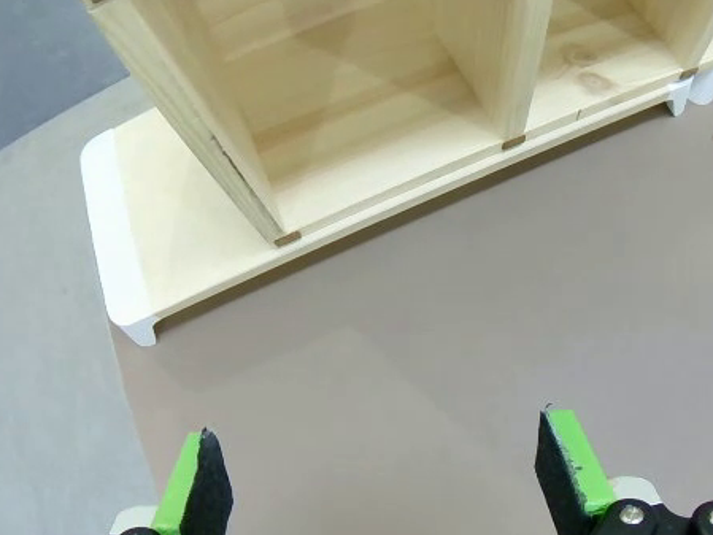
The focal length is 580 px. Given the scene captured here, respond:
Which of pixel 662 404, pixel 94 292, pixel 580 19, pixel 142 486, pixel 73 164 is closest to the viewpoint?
pixel 662 404

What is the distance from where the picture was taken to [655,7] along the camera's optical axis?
1.381 ft

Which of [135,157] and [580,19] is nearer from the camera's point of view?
[580,19]

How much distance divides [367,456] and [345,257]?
0.166 m

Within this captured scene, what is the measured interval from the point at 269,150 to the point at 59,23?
124.5 centimetres

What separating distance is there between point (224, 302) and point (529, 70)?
12.35 inches

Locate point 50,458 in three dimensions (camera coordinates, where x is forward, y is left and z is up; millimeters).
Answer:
(1257, 779, -473)

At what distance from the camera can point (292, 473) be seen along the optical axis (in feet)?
1.458

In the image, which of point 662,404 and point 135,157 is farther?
point 135,157

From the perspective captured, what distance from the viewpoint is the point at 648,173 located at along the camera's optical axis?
1.546ft

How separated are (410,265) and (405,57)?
177 millimetres

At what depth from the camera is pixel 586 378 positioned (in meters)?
0.429

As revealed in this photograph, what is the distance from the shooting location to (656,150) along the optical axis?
18.75 inches

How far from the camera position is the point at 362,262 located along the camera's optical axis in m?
0.486

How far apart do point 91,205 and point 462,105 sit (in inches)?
13.34

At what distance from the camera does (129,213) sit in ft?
1.569

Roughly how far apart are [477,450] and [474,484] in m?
0.028

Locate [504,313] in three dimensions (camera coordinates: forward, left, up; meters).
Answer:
(0.456, -0.119, -0.038)

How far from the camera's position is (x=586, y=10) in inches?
17.86

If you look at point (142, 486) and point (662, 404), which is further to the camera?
point (142, 486)

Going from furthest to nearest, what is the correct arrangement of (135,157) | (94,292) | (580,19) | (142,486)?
1. (94,292)
2. (142,486)
3. (135,157)
4. (580,19)

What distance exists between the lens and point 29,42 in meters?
1.305

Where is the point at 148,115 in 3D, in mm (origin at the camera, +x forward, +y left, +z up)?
(510, 199, 143)
